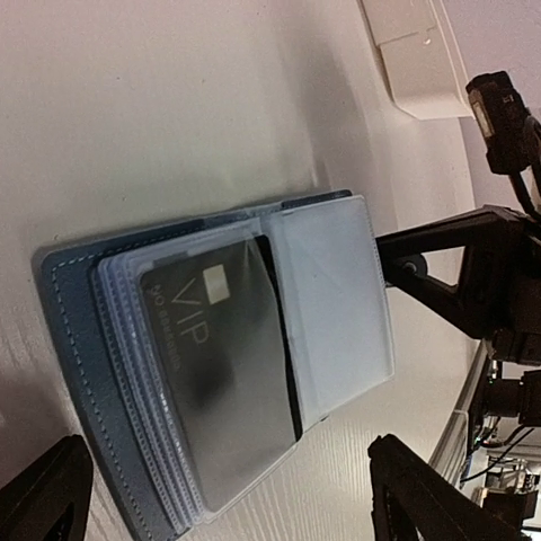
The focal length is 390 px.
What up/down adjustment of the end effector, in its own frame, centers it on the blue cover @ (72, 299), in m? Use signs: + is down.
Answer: -0.037
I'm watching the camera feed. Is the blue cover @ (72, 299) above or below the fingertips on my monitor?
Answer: above
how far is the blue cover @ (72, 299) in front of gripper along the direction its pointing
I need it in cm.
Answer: 2.3
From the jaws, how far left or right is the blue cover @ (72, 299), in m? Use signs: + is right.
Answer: -0.042
